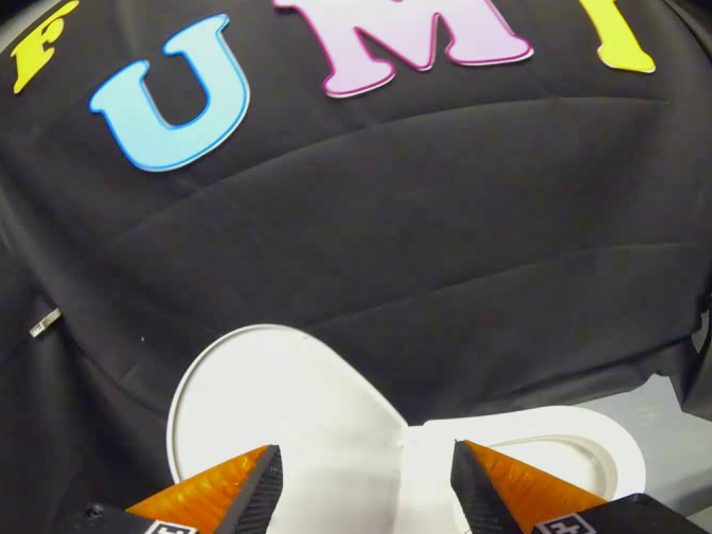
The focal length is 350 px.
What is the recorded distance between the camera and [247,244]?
0.677m

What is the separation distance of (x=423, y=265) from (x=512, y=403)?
618mm

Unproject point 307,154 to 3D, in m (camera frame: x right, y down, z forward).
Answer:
(-0.084, -0.230, 0.580)

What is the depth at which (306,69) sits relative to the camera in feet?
1.624

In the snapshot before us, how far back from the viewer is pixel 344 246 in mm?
674

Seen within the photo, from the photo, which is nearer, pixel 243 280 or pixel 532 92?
pixel 532 92

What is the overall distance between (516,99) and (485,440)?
711 mm

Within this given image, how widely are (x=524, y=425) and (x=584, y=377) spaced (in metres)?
0.534

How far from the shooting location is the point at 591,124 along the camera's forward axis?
19.40 inches

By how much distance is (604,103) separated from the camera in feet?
1.508

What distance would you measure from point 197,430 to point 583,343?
93.1cm

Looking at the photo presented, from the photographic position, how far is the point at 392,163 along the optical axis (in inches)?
22.96

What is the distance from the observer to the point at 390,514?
0.426 metres

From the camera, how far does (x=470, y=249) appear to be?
0.662 m

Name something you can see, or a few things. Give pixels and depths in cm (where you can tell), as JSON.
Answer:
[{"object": "toilet seat", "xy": [543, 449], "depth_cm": 53.3}, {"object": "raised toilet lid", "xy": [272, 419]}, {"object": "black cloth wall", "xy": [423, 227], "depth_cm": 64.4}]

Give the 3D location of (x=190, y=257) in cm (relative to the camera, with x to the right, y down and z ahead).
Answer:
(-35.7, -3.3, 69.5)

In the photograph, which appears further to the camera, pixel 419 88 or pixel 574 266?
pixel 574 266

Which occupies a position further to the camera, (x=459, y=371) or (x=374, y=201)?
(x=459, y=371)
